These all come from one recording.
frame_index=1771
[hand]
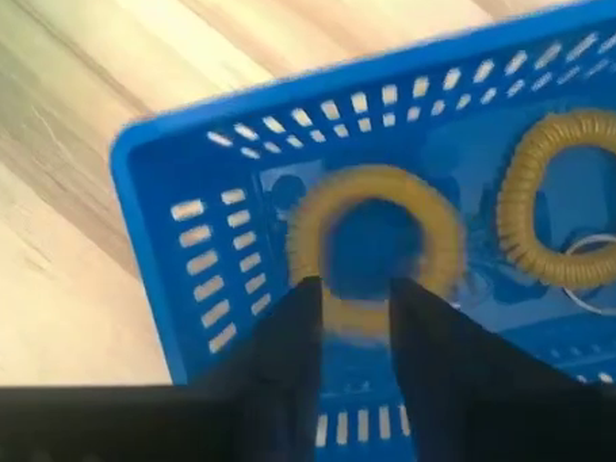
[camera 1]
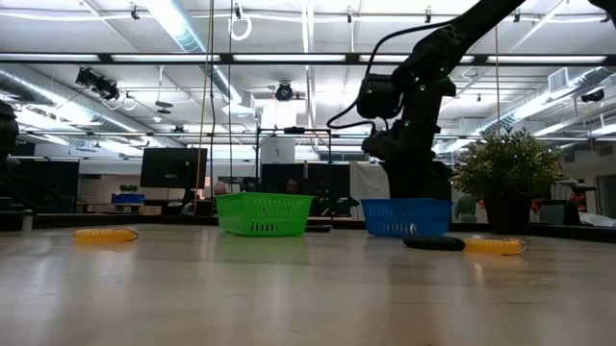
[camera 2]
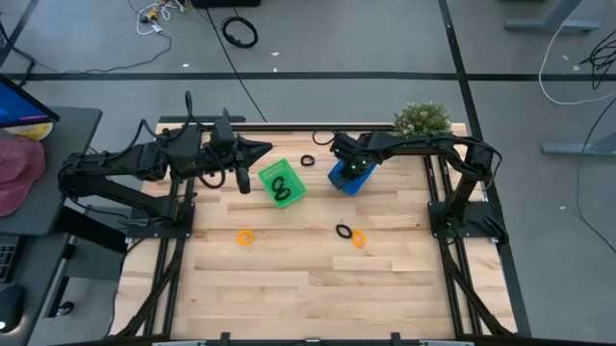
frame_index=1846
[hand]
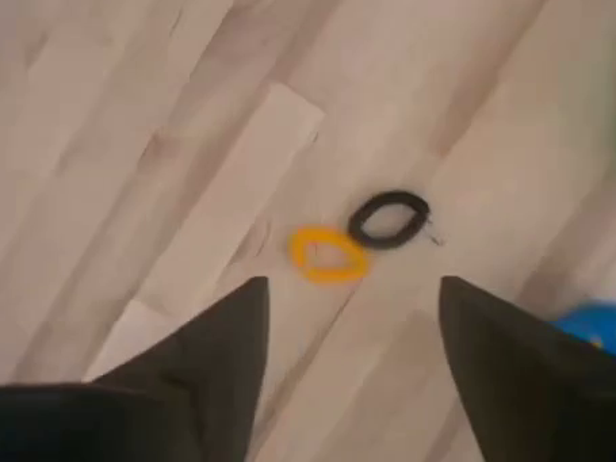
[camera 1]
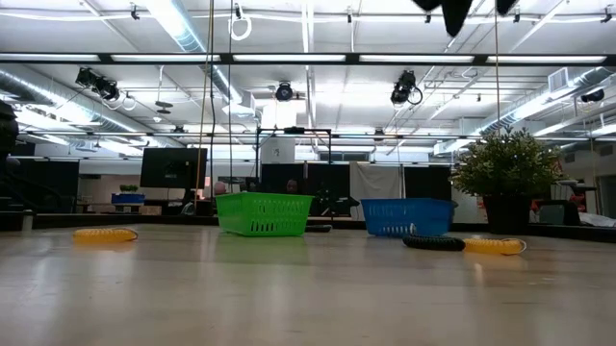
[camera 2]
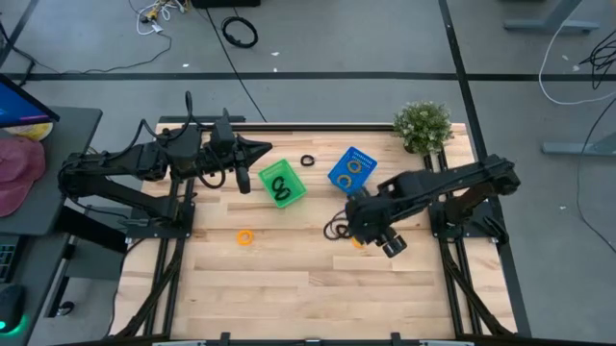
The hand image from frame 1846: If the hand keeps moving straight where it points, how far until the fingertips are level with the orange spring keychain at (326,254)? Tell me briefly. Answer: 20.4 cm from the fingertips.
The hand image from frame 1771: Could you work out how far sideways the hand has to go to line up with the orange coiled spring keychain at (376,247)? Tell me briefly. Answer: Probably 1.0 cm right.
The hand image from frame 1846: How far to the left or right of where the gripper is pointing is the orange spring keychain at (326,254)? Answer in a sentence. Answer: It comes to 0.3 cm left.
